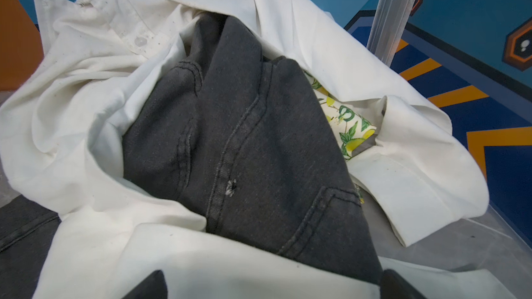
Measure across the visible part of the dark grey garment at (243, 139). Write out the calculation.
Real span ~ 17.5 cm
Edges: (158, 83), (365, 220)
Span in pixels = sqrt((365 - 158)**2 + (220 - 83)**2) = 248 px
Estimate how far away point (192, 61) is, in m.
0.183
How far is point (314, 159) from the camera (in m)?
0.142
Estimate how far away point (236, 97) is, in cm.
13.2
